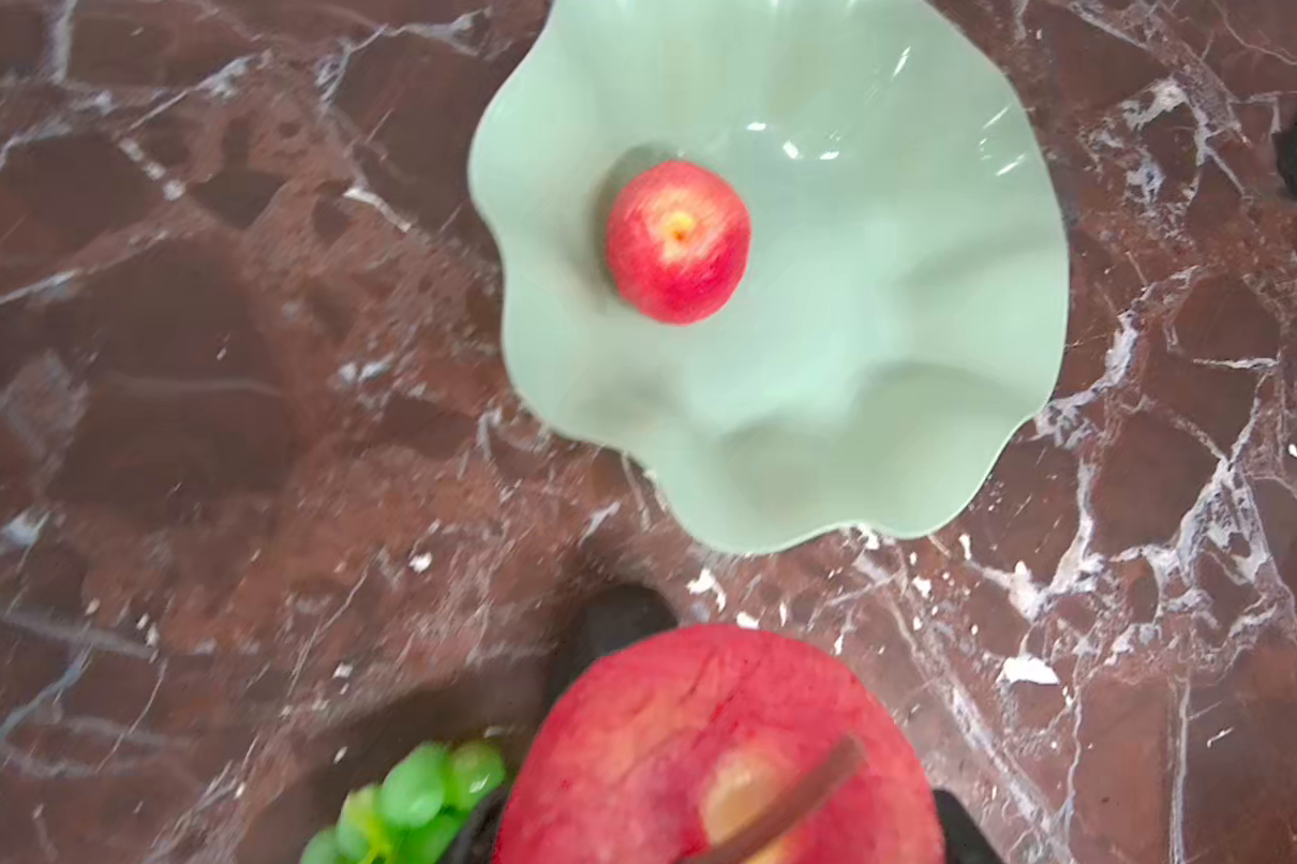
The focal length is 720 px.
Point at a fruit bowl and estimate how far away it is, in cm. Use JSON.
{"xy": [744, 51], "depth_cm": 30.1}
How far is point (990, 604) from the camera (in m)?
0.32
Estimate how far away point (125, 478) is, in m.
0.25
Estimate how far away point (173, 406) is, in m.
0.26
